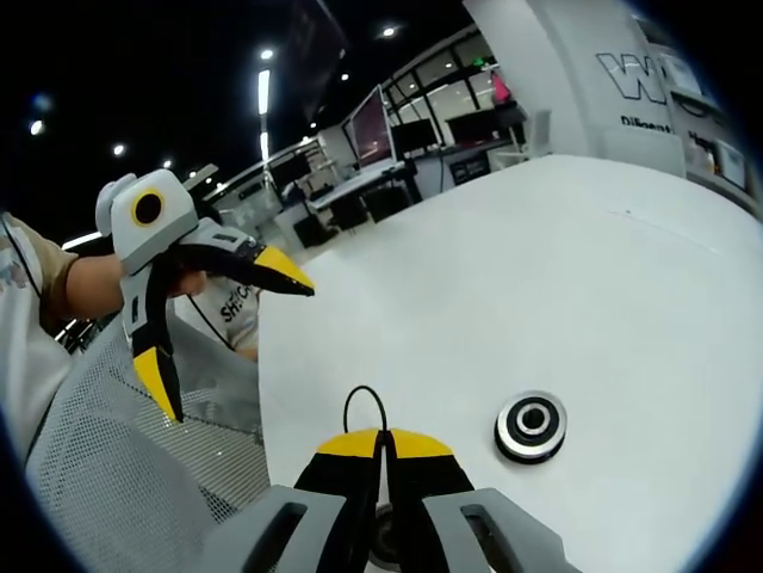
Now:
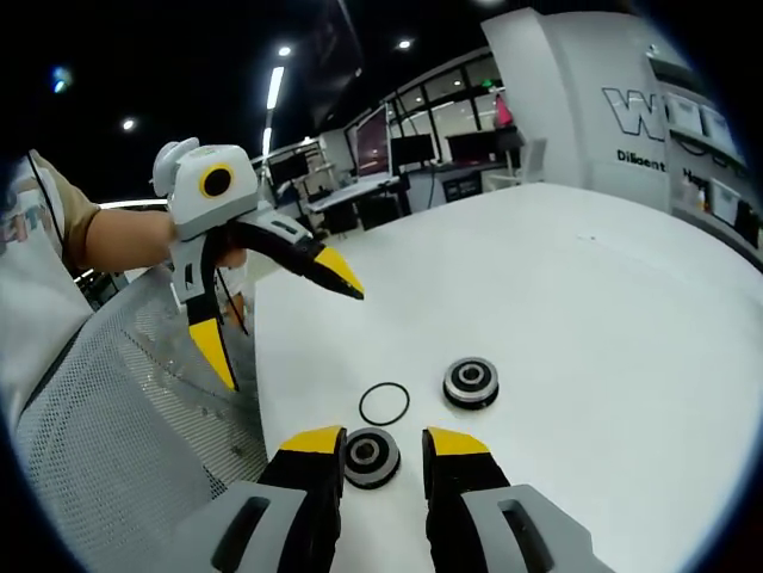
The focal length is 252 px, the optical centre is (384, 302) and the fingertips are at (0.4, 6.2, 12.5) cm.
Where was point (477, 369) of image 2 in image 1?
[537, 412]
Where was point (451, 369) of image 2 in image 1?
[506, 409]
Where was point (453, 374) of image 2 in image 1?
[509, 417]
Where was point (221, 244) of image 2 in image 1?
[173, 270]
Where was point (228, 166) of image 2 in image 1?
[155, 191]
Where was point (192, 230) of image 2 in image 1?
[137, 263]
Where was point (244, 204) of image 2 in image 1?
[182, 225]
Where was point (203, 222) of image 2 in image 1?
[144, 252]
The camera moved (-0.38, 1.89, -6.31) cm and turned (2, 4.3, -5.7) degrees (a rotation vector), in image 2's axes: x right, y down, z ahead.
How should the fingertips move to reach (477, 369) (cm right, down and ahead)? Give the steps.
Match in image 1: (537, 412)
Lens distortion: too large to triangulate
Depth by eye ≈ 18.0 cm
Right of the camera ≈ 7.1 cm
Down from the camera ≈ 5.1 cm
Offset = (right, down, depth) - fingertips = (7.1, 5.1, 18.0) - (0.4, 6.2, 12.5) = (6.7, -1.1, 5.5) cm
Is that point where the fingertips would close? no
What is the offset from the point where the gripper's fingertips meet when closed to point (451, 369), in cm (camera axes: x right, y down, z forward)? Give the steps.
Match in image 1: (506, 409)
Lens distortion: too large to triangulate
Depth by eye ≈ 19.0 cm
Right of the camera ≈ 5.3 cm
Down from the camera ≈ 5.3 cm
Offset = (right, down, depth) - fingertips = (5.3, 5.3, 19.0) - (0.4, 6.2, 12.5) = (4.9, -0.9, 6.5) cm
Is that point where the fingertips would close? no
